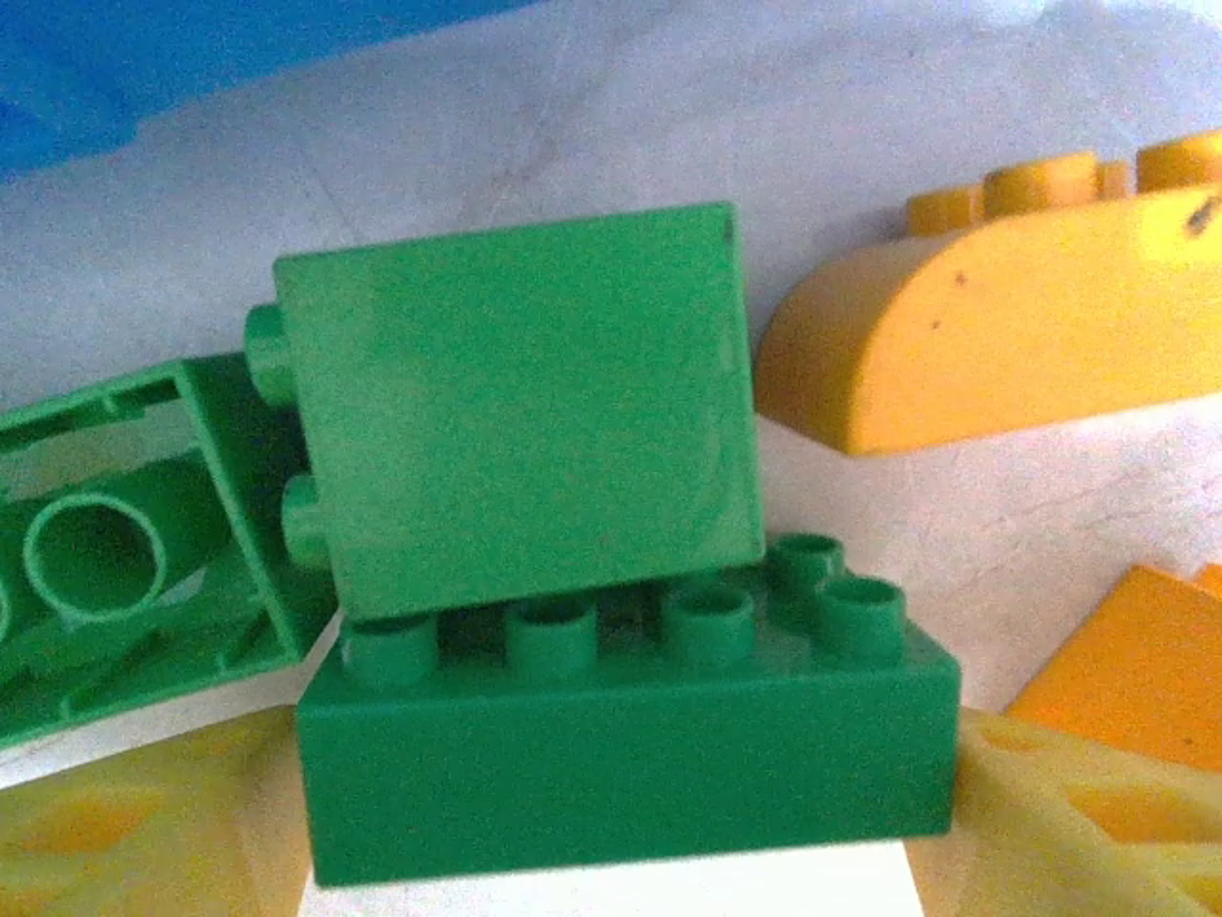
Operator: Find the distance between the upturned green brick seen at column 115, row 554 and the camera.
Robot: The upturned green brick seen at column 115, row 554 sits about 7.9 cm away.
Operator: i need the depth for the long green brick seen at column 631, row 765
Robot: Maybe 7.1 cm.
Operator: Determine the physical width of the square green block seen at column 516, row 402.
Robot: Around 3.8 cm, I'd say.
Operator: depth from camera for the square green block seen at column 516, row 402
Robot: Its depth is about 6.3 cm.
